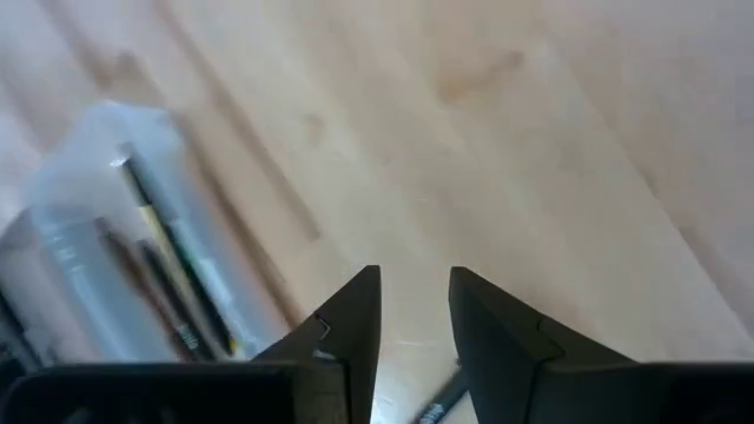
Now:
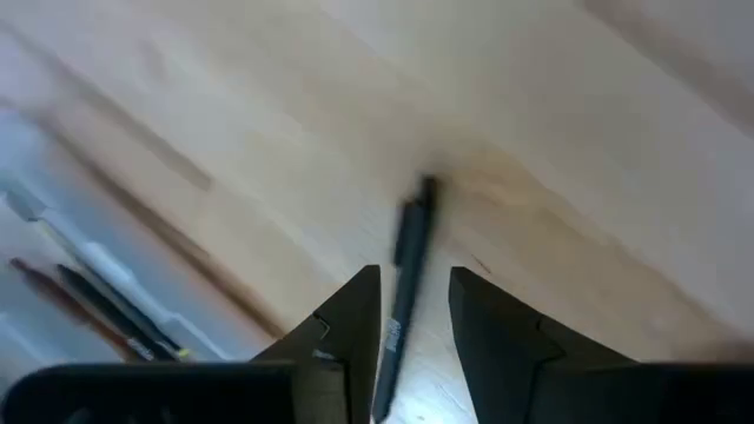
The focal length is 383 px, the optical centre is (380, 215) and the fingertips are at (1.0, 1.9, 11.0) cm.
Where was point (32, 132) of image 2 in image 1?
[174, 136]
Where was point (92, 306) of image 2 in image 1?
[153, 284]
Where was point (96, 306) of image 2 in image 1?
[157, 285]
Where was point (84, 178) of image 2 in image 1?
[203, 188]
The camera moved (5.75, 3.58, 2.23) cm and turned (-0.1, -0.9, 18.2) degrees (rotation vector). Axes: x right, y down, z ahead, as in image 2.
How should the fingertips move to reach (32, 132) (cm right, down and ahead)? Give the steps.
Same point in image 1: (174, 136)
Lens distortion: small
With the camera's turn undone = (174, 136) rotated by (0.1, 0.9, -18.2) degrees = (167, 203)
Shift in x = 167 - 32 = 135 px
Pixels from centre = 167 - 380 = -213 px
Depth = (focal length * move right - pixels from centre * move ahead) / shift = (383 * 5.75 - (-213) * 2.23) / 135 = (2202.25 - (-474.99)) / 135 = 2677.24 / 135 = 19.8 cm
Right of the camera ≈ -18.2 cm
Down from the camera ≈ -4.4 cm
Offset = (right, down, depth) - fingertips = (-18.2, -4.4, 19.8) - (1.0, 1.9, 11.0) = (-19.2, -6.3, 8.8) cm
Between the fingers? no
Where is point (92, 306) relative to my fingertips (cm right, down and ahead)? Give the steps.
Same point in image 1: (153, 284)
Lens distortion: small
With the camera's turn undone = (153, 284) rotated by (0.1, 0.9, -18.2) degrees = (193, 349)
Shift in x = 193 - 92 = 101 px
Pixels from centre = 193 - 380 = -187 px
Depth = (focal length * move right - pixels from centre * move ahead) / shift = (383 * 5.75 - (-187) * 2.23) / 101 = (2202.25 - (-417.01)) / 101 = 2619.26 / 101 = 25.9 cm
Right of the camera ≈ -19.8 cm
Down from the camera ≈ 6.3 cm
Offset = (right, down, depth) - fingertips = (-19.8, 6.3, 25.9) - (1.0, 1.9, 11.0) = (-20.8, 4.4, 14.9) cm
Between the fingers? no
